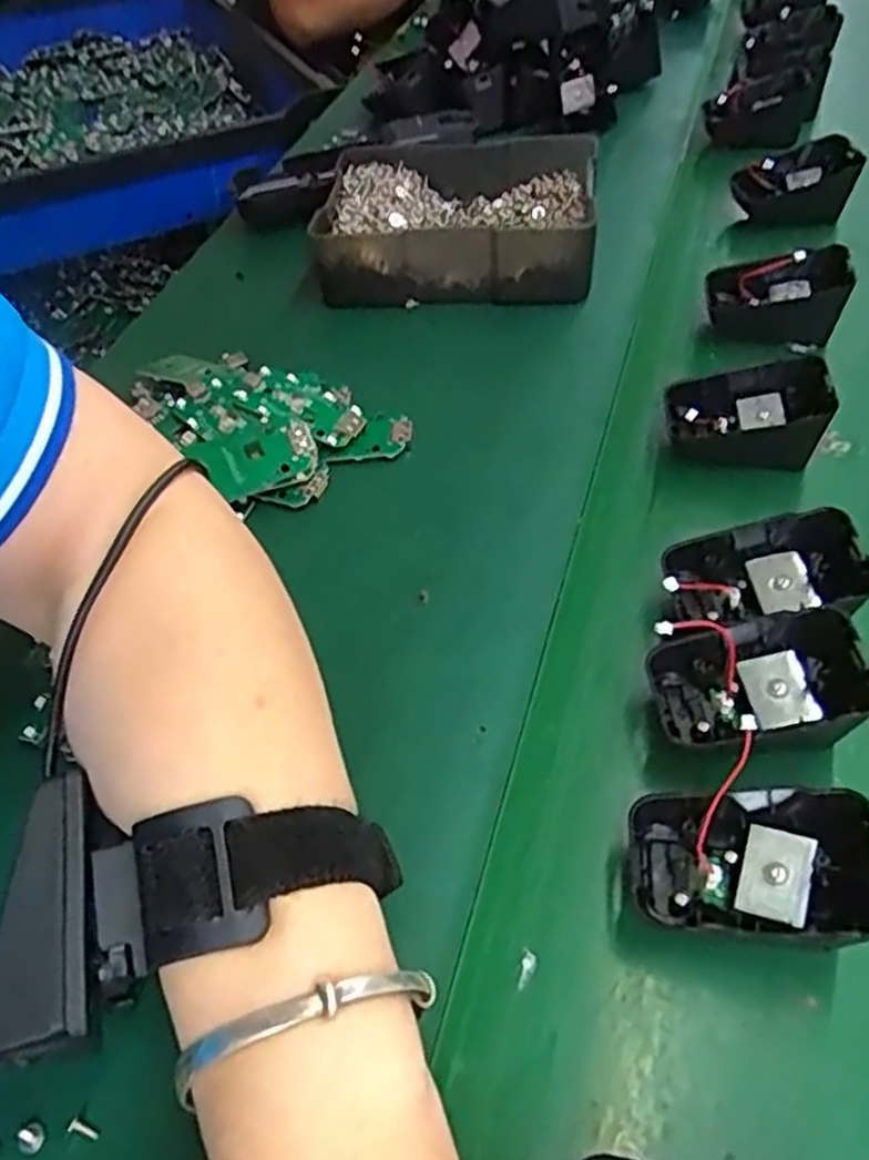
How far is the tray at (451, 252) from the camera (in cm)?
50.4
